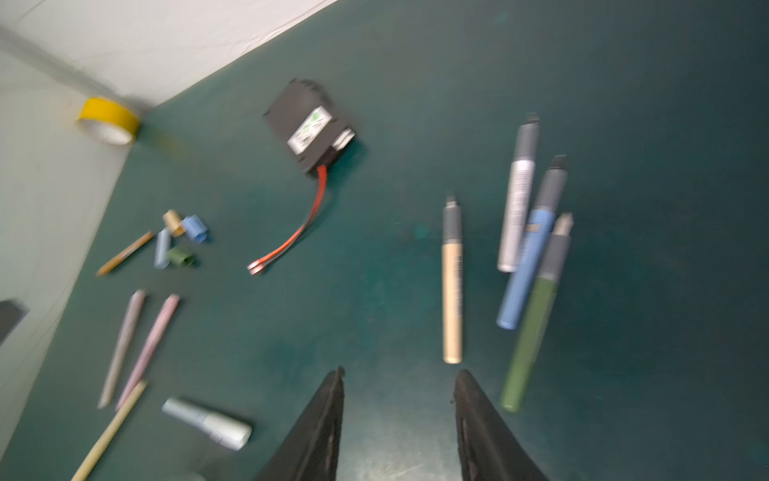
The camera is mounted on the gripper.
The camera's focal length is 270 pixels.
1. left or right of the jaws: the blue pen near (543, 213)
Right
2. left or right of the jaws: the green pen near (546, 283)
Right
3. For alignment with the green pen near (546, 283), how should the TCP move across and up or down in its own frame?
Right 10.1 centimetres, then down 2.4 centimetres
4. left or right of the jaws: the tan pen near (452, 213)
Right
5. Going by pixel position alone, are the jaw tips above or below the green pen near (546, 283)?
Below
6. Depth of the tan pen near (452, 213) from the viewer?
22.0 centimetres
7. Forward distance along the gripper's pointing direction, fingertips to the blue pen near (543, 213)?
11.3 centimetres
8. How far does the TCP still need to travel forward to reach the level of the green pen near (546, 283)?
8.6 centimetres
